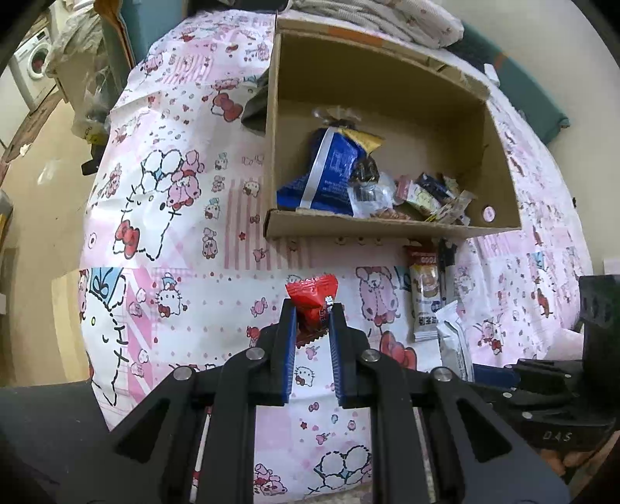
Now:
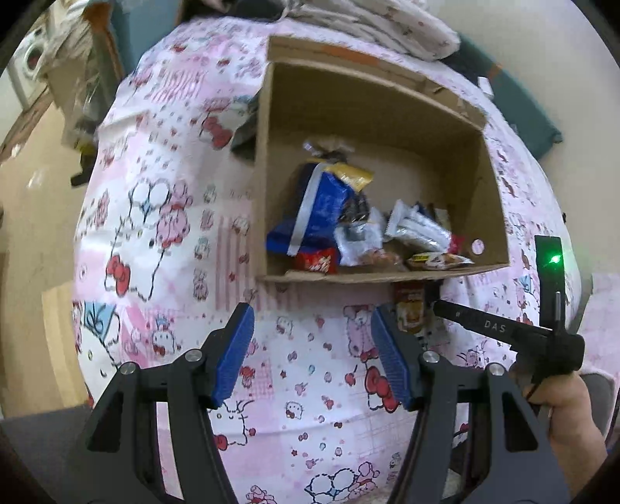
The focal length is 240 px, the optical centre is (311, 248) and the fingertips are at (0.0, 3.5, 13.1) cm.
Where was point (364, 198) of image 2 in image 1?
[373, 161]
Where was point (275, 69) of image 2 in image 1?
[282, 39]
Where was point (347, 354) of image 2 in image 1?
[361, 317]
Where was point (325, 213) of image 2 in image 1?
[337, 169]
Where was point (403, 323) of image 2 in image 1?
[418, 285]
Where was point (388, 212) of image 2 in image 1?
[398, 178]
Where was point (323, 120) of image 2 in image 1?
[332, 91]
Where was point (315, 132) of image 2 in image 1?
[324, 102]
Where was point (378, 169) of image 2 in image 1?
[387, 136]
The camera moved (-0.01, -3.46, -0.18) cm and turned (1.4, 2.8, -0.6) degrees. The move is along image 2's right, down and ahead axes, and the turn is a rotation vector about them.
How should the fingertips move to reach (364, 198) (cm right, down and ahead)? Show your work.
Same point in image 1: (373, 161)
Lens distortion: too large to triangulate
Depth by eye ≈ 26.0 cm
Right of the camera ≈ 5.9 cm
Down from the camera ≈ -5.6 cm
From the fingertips = (right, down, depth) − fingertips = (5.9, -5.6, 26.0) − (0.0, 3.5, 13.1) = (5.9, -9.1, 12.9) cm
Would the fingertips close on that exact spot? no
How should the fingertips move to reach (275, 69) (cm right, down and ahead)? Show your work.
Same point in image 1: (282, 39)
Lens distortion: too large to triangulate
Depth by eye ≈ 16.5 cm
Right of the camera ≈ -3.2 cm
Down from the camera ≈ -15.7 cm
From the fingertips = (right, down, depth) − fingertips = (-3.2, -15.7, 16.5) − (0.0, 3.5, 13.1) = (-3.2, -19.2, 3.4) cm
Would the fingertips close on that exact spot? no
